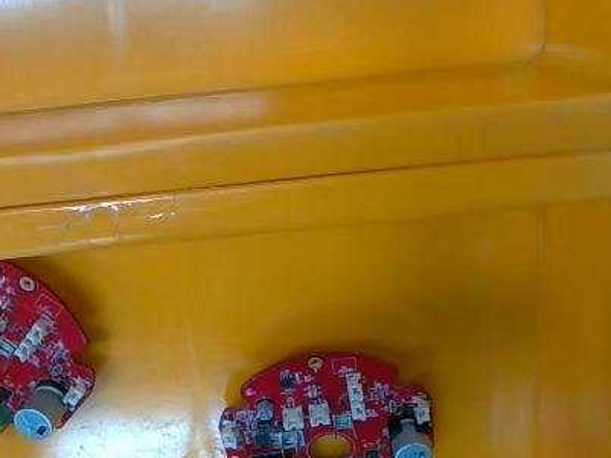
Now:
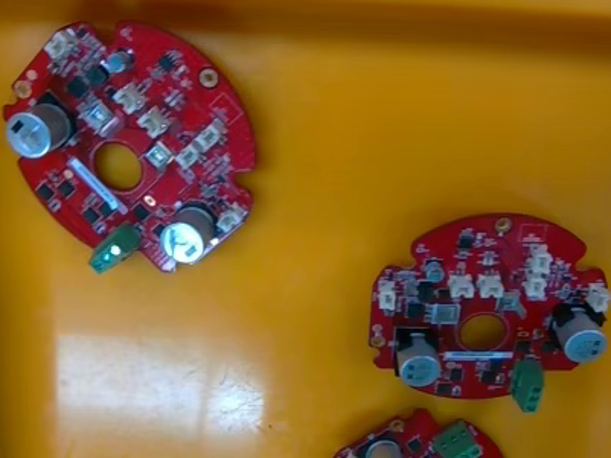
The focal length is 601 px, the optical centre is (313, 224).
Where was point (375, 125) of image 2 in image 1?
[191, 289]
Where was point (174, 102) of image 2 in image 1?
[5, 306]
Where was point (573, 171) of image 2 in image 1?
[378, 299]
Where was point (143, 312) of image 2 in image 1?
out of view
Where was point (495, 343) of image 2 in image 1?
[345, 456]
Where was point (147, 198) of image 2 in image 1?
[6, 381]
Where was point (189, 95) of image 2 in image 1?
[15, 298]
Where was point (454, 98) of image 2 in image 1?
[254, 256]
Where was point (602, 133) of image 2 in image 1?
[395, 264]
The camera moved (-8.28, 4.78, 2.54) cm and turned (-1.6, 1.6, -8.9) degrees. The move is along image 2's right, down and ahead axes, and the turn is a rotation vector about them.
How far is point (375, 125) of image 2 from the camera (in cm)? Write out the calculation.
Same point in image 1: (191, 289)
Lens distortion: small
With the camera's turn undone = (191, 289) rotated by (1.6, -1.6, 8.9) degrees = (166, 251)
Disparity in x = 166 - 375 = -209 px
Pixels from centre = 166 - 313 = -147 px
Depth = (focal length · move right - pixels from centre · move ahead) / disparity = (601 · (-8.28) - (-147) · 2.54) / (-209) = (-4976.28 - (-373.38)) / (-209) = -4602.9 / (-209) = 22.0 cm
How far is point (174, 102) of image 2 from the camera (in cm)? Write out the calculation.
Same point in image 1: (5, 306)
Lens distortion: small
With the camera's turn undone = (5, 306) rotated by (1.6, -1.6, 8.9) degrees = (-24, 240)
Disparity in x = -24 - 174 = -198 px
Pixels from centre = -24 - 313 = -337 px
Depth = (focal length · move right - pixels from centre · move ahead) / disparity = (601 · (-8.28) - (-337) · 2.54) / (-198) = (-4976.28 - (-855.98)) / (-198) = -4120.3 / (-198) = 20.8 cm
